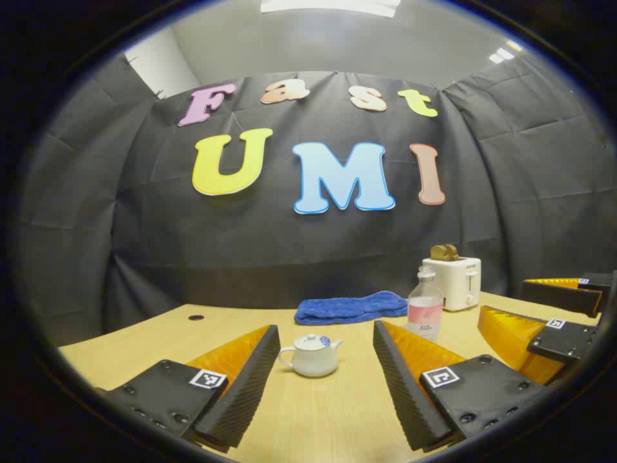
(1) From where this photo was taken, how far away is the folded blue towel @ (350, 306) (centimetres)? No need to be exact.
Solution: 60 cm.
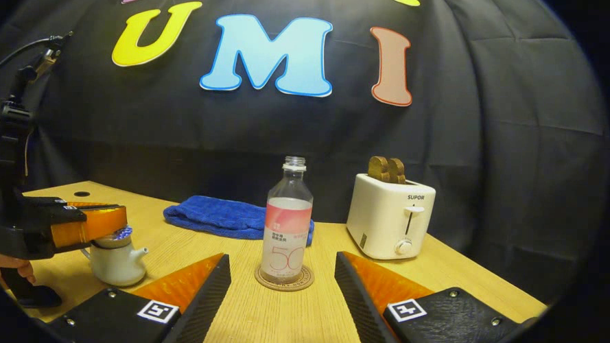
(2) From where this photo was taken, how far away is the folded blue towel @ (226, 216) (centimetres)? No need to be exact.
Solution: 44 cm.
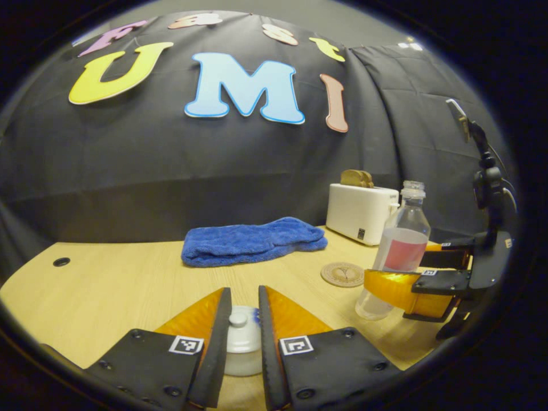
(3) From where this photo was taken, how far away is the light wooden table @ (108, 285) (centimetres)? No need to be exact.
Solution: 19 cm.
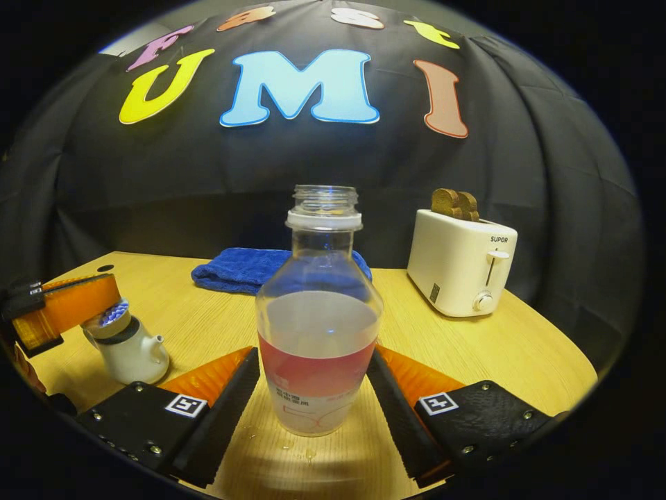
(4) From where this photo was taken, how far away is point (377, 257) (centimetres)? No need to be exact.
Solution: 52 cm.
